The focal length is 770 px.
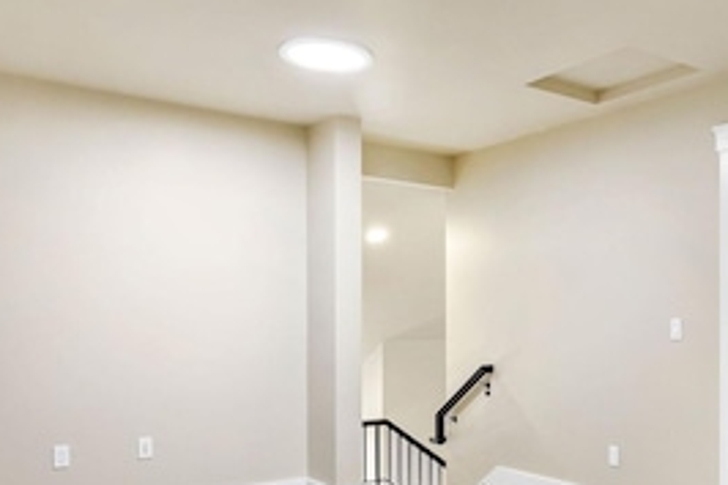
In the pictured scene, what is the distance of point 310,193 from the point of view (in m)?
5.20

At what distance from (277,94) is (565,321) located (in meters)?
2.10

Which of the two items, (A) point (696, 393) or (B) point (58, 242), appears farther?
(B) point (58, 242)

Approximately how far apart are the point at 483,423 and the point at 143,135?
9.07 feet

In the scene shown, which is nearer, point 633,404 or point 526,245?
point 633,404

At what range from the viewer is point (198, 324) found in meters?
4.84

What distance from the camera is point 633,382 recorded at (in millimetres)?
4130

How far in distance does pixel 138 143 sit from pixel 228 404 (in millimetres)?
1542

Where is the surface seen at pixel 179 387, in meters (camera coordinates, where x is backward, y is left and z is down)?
(-4.75, 0.99, 0.85)

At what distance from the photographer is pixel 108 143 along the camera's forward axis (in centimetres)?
470

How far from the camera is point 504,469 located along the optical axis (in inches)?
200

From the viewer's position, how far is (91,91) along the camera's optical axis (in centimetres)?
469

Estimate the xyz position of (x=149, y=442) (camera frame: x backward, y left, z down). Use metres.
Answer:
(-4.64, 1.14, 1.14)

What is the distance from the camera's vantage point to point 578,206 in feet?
15.2

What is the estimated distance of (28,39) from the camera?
3916 mm

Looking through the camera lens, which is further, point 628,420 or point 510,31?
point 628,420

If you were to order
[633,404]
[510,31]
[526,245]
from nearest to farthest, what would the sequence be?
[510,31] → [633,404] → [526,245]

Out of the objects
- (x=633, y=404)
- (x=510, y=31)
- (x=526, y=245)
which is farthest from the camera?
(x=526, y=245)

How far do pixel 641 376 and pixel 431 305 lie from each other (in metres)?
4.86

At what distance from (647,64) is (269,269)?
2.57 meters

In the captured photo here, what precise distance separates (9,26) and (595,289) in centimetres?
305

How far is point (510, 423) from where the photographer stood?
16.7ft

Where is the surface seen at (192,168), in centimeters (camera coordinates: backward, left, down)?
(-492, 91, -39)
